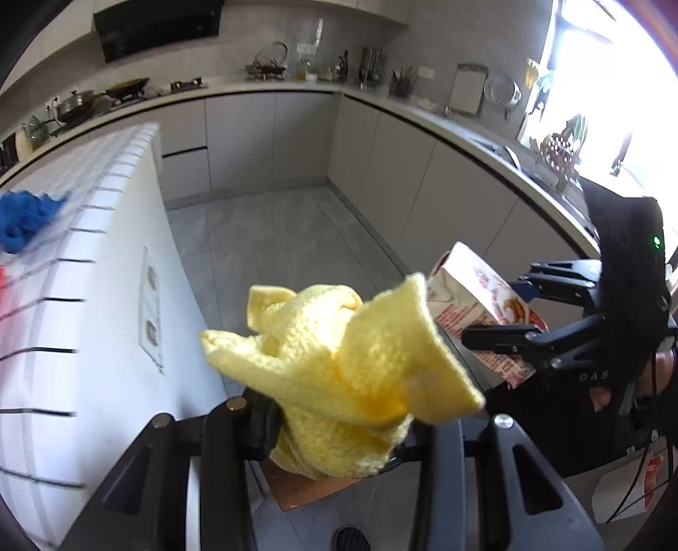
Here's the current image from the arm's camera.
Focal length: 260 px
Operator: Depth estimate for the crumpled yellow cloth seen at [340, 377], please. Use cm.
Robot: 6.7cm.
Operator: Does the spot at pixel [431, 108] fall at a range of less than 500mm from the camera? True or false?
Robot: False.
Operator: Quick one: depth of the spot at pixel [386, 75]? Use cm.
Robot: 153.3cm.
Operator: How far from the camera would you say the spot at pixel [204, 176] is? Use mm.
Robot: 1429mm.
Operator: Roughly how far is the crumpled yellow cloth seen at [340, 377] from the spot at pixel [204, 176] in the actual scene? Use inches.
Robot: 69.4in.
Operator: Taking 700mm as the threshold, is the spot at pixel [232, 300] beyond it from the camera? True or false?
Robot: True.
